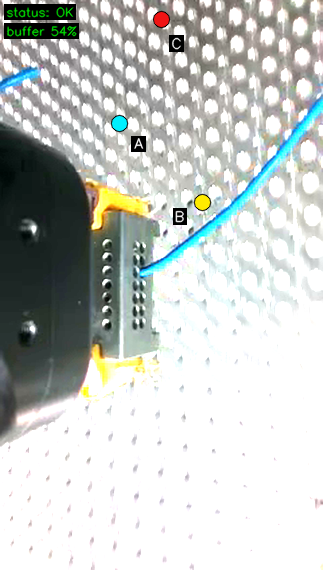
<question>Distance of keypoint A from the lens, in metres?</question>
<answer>About 0.314 m.</answer>
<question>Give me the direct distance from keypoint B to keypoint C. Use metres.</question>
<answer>About 0.152 m.</answer>
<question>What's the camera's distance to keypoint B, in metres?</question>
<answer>About 0.302 m.</answer>
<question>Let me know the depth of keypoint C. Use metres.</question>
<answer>About 0.320 m.</answer>
